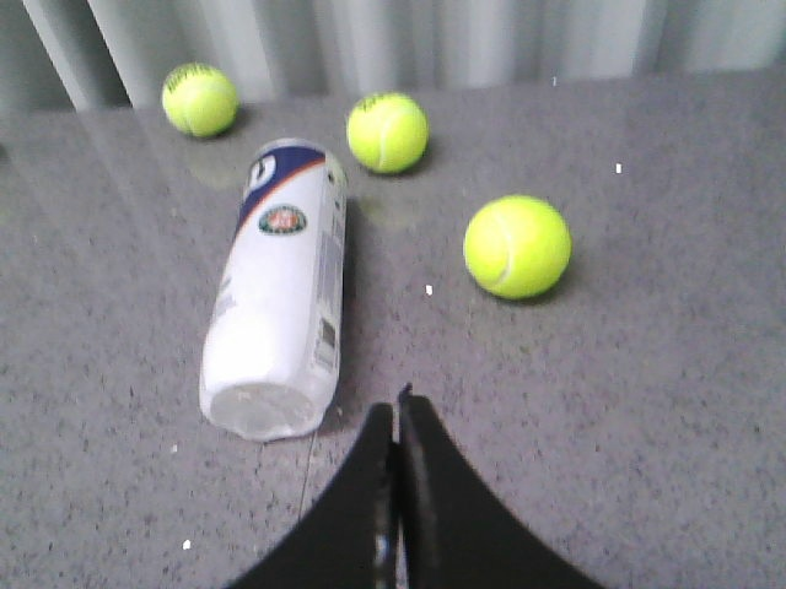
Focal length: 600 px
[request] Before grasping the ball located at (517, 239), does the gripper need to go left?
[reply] No.
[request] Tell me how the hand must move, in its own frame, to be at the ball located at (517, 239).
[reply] 0.072 m right, 0.034 m down, 0.251 m forward.
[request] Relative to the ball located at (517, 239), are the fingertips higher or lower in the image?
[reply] Lower.
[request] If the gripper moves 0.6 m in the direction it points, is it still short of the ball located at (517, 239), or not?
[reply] No.
